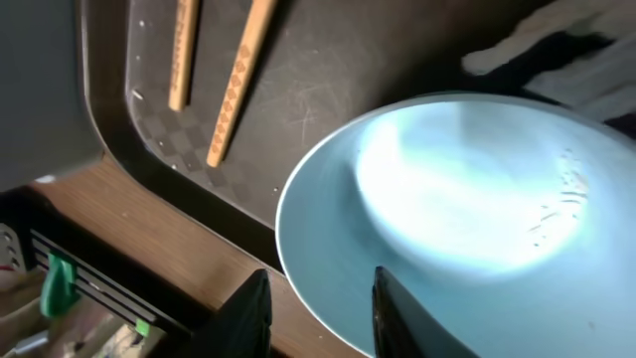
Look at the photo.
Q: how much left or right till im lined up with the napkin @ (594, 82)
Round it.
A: Right 9 centimeters
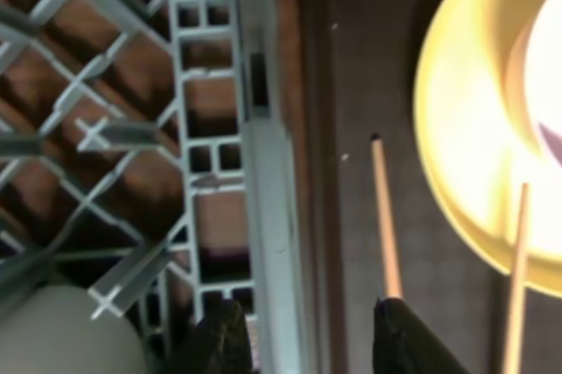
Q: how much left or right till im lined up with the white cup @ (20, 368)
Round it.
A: Left 9 centimeters
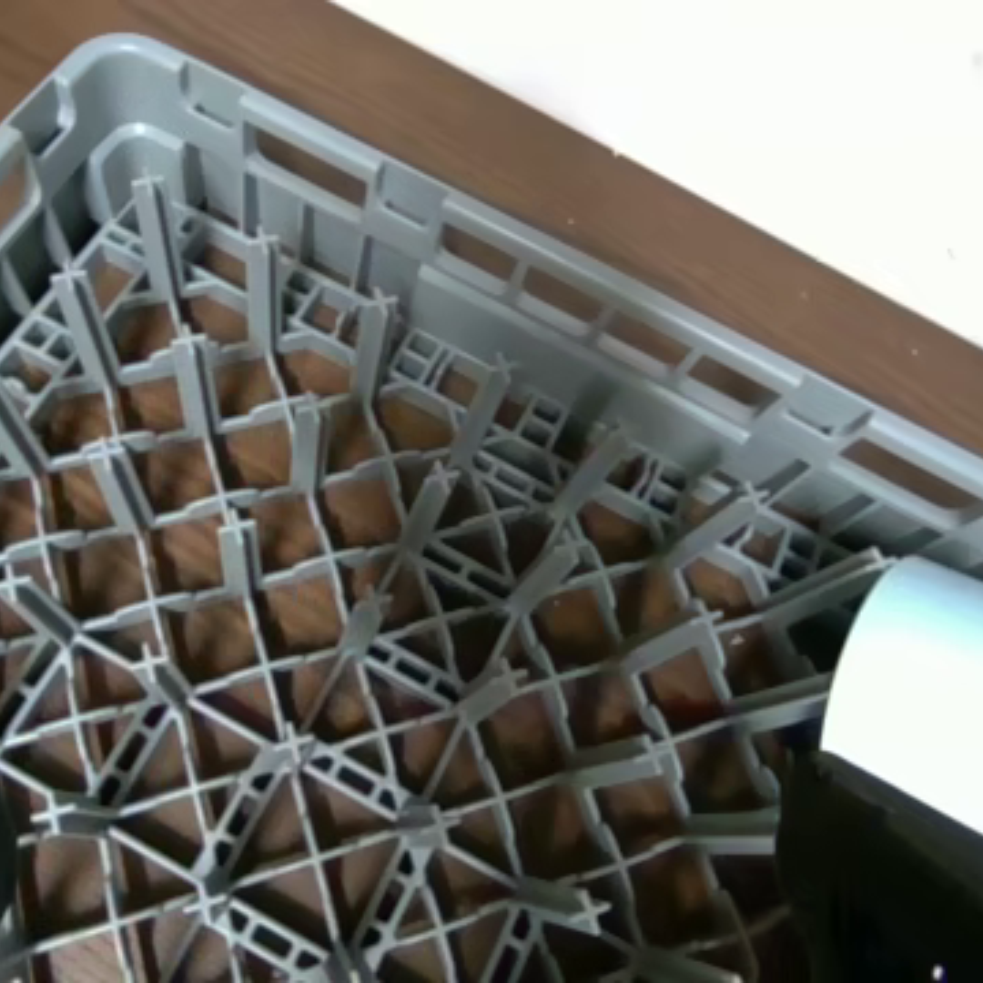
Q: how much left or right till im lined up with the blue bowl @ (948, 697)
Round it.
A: Right 19 centimeters
